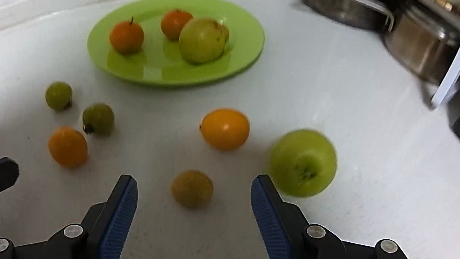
- the orange citrus at (224, 128) est. width: 3.7 cm.
- measured depth of the green apple at (302, 167): 15.7 cm.
- d(the small green fruit at (98, 117), the plate at (158, 64)): 10.3 cm.
- measured distance the green apple at (302, 167) to the orange citrus at (224, 128): 6.5 cm.
- the plate at (158, 64) depth: 28.7 cm.
